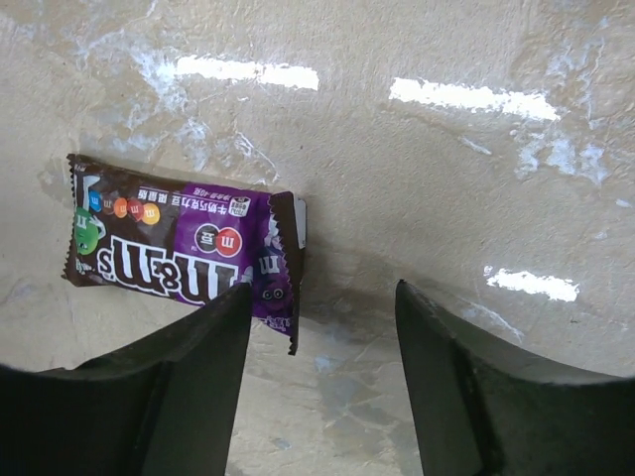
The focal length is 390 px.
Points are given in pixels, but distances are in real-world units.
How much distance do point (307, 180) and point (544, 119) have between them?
88mm

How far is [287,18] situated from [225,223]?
0.266 feet

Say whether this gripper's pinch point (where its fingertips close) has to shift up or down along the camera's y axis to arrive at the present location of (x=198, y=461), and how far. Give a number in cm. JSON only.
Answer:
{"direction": "down", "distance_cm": 3.2}

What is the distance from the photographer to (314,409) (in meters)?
0.184

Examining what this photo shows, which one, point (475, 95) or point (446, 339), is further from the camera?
point (475, 95)

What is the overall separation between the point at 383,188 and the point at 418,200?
0.014 meters

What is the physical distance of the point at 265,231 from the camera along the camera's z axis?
155 millimetres

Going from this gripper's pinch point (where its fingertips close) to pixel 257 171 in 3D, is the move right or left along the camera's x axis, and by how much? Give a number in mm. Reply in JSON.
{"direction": "left", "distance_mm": 27}

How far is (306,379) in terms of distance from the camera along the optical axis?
0.596 feet

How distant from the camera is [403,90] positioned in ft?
0.464

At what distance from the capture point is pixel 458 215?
147 millimetres

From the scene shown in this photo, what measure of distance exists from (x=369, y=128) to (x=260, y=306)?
8.2 cm

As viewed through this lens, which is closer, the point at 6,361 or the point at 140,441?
the point at 140,441

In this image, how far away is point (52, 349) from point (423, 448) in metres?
0.213

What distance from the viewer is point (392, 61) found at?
0.140 meters

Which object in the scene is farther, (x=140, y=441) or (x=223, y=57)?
(x=223, y=57)

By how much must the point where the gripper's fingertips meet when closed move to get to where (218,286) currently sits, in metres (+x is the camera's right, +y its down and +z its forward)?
(-0.042, -0.001, 0.008)

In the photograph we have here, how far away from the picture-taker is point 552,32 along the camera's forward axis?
12.6 centimetres

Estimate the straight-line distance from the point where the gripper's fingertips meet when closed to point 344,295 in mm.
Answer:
20

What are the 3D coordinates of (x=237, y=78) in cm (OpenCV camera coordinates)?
(-3.5, -6.6, 15.6)

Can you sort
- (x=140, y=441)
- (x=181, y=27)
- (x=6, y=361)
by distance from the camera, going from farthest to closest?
(x=6, y=361) → (x=181, y=27) → (x=140, y=441)

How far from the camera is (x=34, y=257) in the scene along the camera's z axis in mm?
206

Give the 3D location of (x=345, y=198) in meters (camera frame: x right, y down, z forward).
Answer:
(0.008, -0.018, 0.156)

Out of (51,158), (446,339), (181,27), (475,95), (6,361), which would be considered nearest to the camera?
(446,339)

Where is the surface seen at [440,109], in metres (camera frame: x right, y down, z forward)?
(0.041, -0.048, 0.140)

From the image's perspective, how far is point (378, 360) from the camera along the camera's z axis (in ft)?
0.557

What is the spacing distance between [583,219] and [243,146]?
0.132 meters
